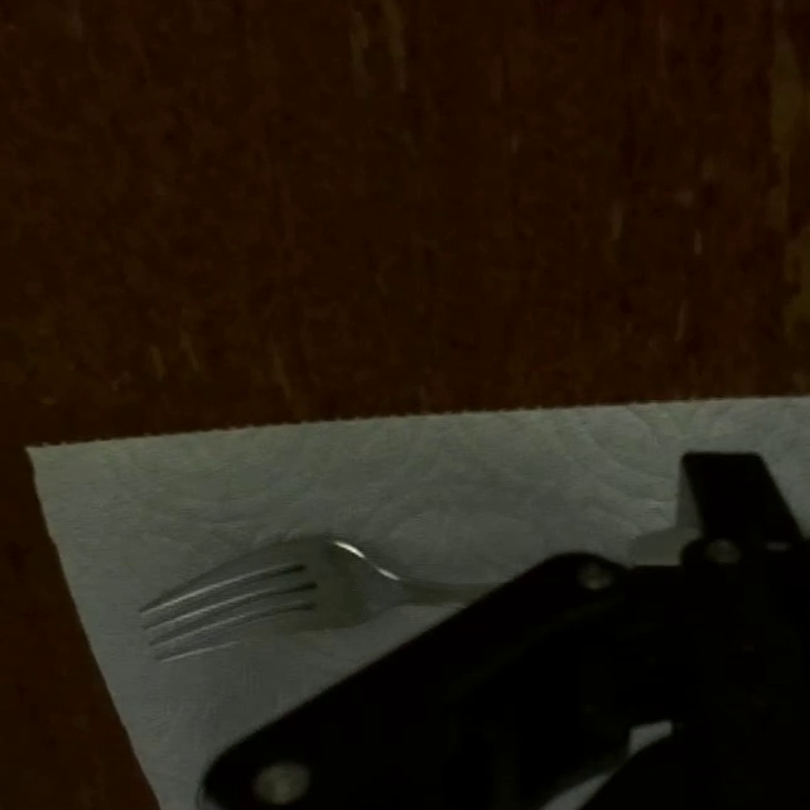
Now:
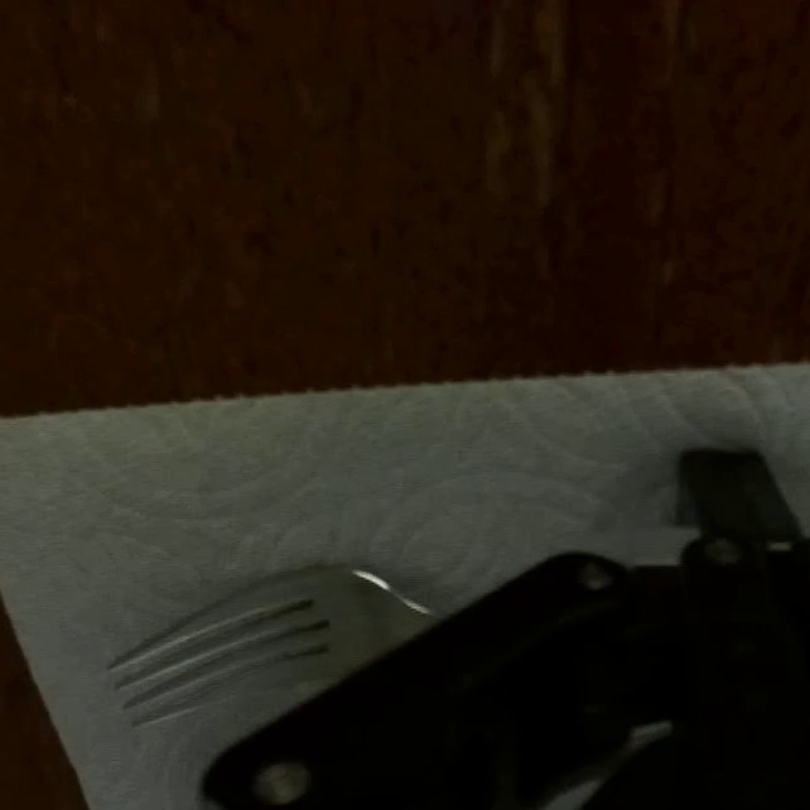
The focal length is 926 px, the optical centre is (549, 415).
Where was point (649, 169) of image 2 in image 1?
[488, 52]
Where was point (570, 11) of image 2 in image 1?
out of view
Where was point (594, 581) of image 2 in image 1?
on the gripper
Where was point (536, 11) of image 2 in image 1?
out of view
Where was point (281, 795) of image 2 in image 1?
on the gripper
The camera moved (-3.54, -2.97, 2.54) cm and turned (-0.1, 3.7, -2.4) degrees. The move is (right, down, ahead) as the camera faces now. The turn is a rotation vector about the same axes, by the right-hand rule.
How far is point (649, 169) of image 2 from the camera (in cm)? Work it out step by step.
Same point in image 1: (488, 52)
Lens distortion: small
Corrected for the turn = (488, 52) rotated by (0.1, -3.7, 2.4) degrees = (443, 44)
Parallax in x = 443 - 649 = -206 px
Pixels from centre = 443 - 549 = -106 px
Depth = (focal length * move right - pixels from centre * move ahead) / parallax = (926 * (-3.54) - (-106) * 2.54) / (-206) = (-3278.04 - (-269.24)) / (-206) = -3008.8 / (-206) = 14.6 cm
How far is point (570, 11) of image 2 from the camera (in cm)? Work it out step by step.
Same point in image 1: out of view, so can't triangulate
Depth: about 13.8 cm
